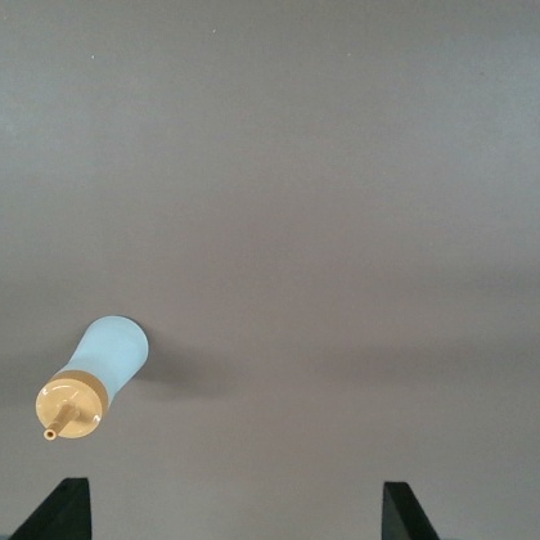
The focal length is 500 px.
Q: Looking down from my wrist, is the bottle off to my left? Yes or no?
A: yes
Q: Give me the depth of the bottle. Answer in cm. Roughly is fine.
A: approx. 39 centimeters
